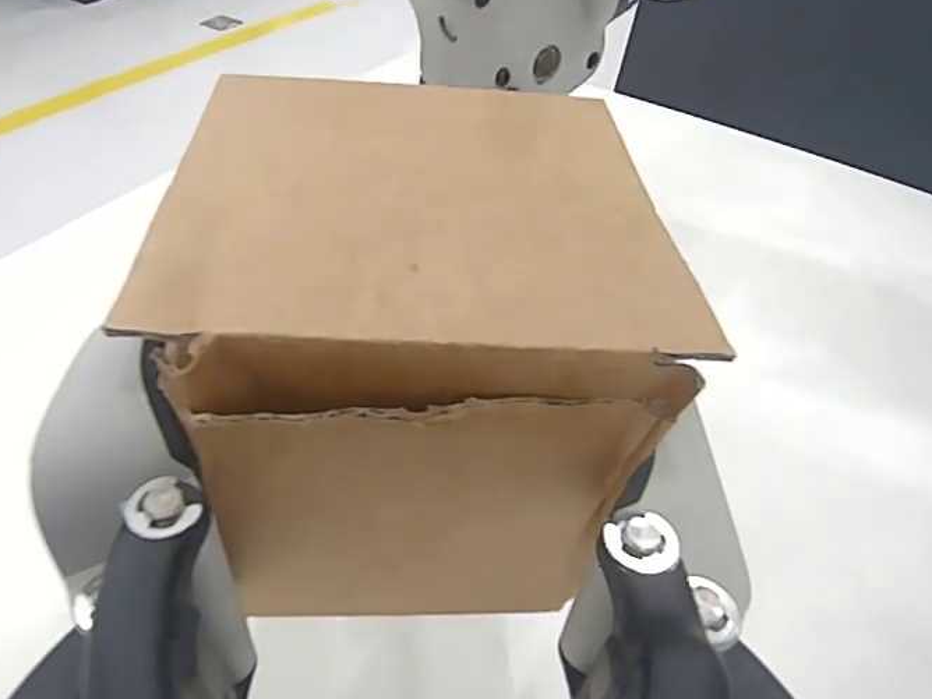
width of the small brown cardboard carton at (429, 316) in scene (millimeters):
72
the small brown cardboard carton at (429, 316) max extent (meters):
0.11
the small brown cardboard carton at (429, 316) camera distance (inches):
4
